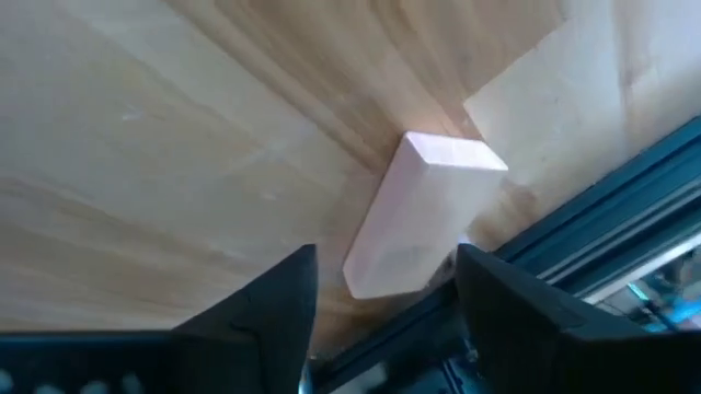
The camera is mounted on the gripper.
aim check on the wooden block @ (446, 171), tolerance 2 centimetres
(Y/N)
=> N
